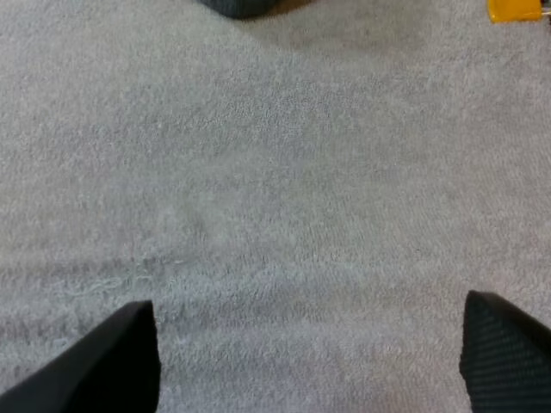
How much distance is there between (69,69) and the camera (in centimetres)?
42.9

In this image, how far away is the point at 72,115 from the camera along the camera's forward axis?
399 mm

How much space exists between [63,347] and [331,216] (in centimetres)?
17.0

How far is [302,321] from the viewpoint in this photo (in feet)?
0.917

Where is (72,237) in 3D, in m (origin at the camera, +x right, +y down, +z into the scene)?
(-0.134, 0.014, 0.338)

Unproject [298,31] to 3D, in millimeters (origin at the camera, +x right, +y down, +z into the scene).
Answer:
(13, -140, 401)

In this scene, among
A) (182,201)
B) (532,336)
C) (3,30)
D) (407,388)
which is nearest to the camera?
(532,336)

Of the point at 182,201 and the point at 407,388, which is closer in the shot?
the point at 407,388

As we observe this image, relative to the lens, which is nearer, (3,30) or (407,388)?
(407,388)

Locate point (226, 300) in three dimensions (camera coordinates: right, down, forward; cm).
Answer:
(-3.1, 4.8, 29.4)

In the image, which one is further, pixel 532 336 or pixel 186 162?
pixel 186 162

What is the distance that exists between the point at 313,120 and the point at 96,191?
15.4 cm

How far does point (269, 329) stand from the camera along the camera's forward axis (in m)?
0.281

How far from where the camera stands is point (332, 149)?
13.28 inches

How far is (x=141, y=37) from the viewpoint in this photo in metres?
0.433

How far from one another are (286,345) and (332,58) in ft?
0.699

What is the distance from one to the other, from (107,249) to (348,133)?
17.0 cm

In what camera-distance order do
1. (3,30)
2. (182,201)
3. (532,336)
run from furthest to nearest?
(3,30)
(182,201)
(532,336)

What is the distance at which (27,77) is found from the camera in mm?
435

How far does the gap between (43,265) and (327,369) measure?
0.623 feet

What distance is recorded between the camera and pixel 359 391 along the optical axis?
25.5cm

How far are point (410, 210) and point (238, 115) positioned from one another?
0.459ft

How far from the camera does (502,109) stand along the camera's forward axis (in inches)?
12.99
